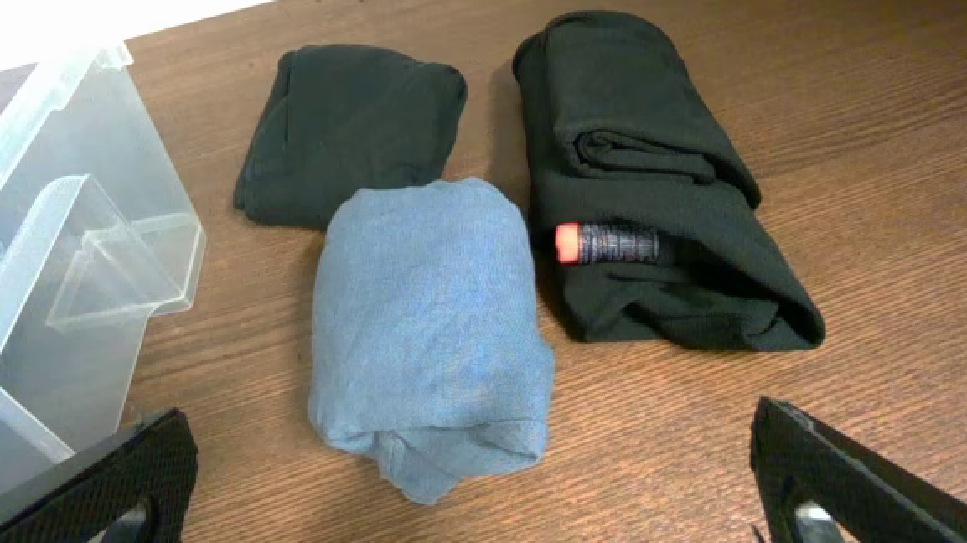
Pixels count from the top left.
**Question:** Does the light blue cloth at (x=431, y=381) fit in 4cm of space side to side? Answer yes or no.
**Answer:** no

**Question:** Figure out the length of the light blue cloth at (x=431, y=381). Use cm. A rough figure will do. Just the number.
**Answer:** 13

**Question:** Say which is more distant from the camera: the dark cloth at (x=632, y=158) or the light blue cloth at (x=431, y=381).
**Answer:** dark cloth

